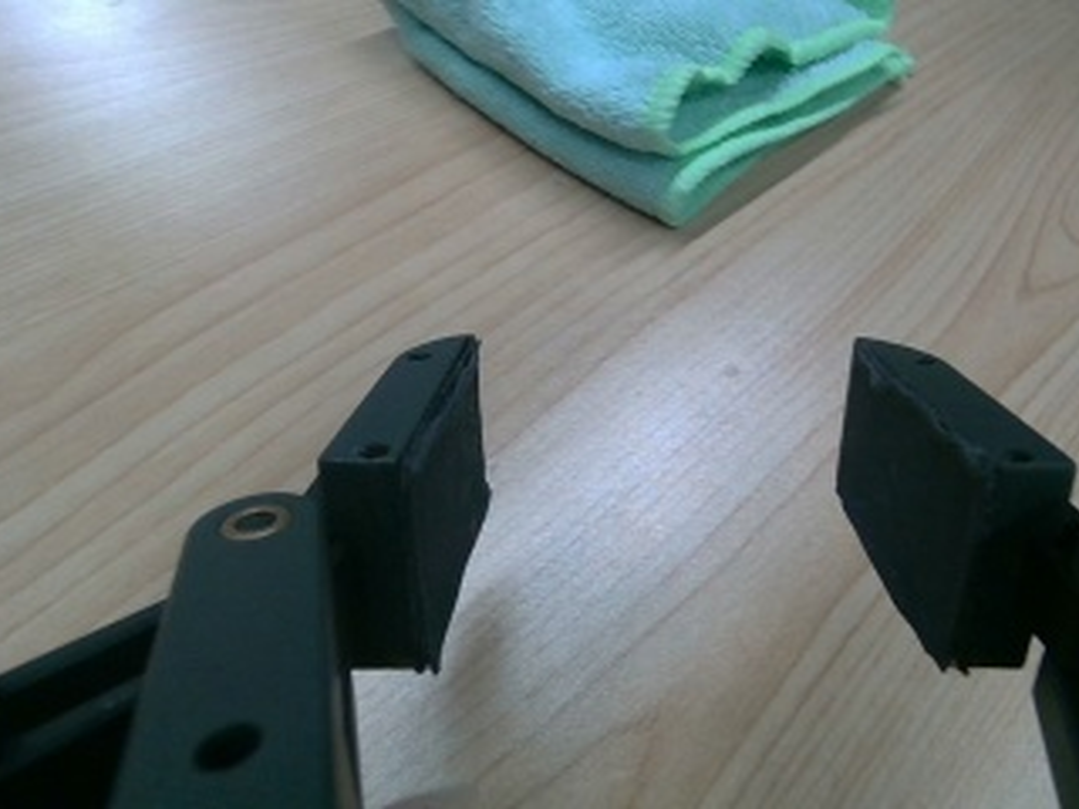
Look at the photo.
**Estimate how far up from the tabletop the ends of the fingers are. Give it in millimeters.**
39

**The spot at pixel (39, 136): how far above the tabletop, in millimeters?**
0

